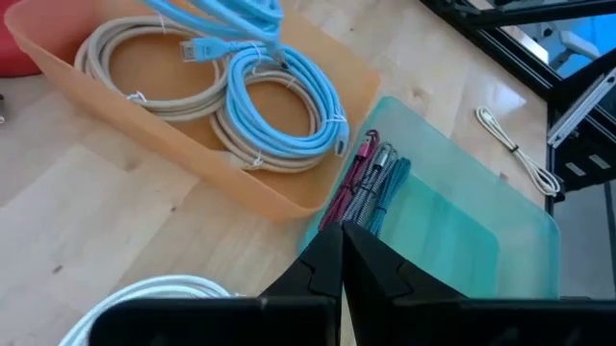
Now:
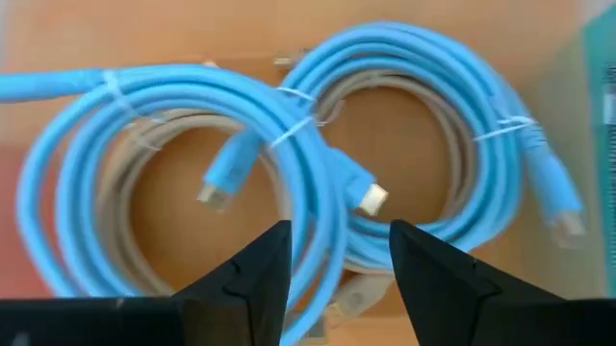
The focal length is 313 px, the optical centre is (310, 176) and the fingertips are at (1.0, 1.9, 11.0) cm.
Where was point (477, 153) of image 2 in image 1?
[321, 126]
